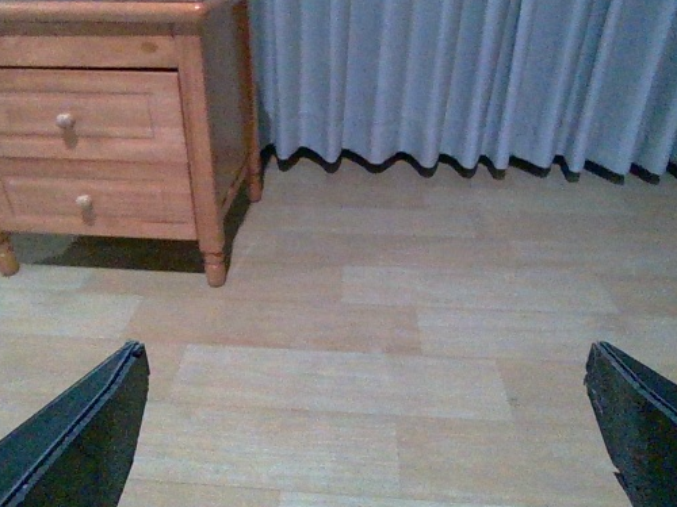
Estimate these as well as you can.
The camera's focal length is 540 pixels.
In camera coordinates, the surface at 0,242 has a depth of 95.8cm.
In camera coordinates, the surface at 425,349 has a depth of 89.5cm.
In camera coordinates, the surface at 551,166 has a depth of 151.6cm.
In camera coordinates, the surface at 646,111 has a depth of 128.7cm.
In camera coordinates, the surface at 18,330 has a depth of 89.6cm.
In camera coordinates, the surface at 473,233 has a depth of 121.9cm.
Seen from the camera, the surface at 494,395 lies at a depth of 81.5cm.
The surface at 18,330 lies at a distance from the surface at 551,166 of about 135.0cm.
